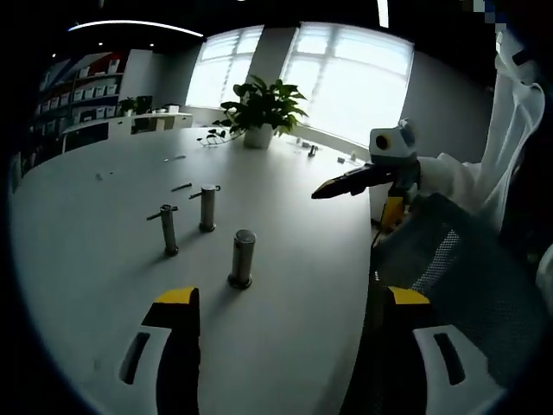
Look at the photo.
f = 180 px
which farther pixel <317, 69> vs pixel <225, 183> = pixel <317, 69>
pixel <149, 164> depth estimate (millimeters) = 393
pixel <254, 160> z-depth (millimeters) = 638
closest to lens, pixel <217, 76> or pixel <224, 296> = pixel <224, 296>
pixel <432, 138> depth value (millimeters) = 1685
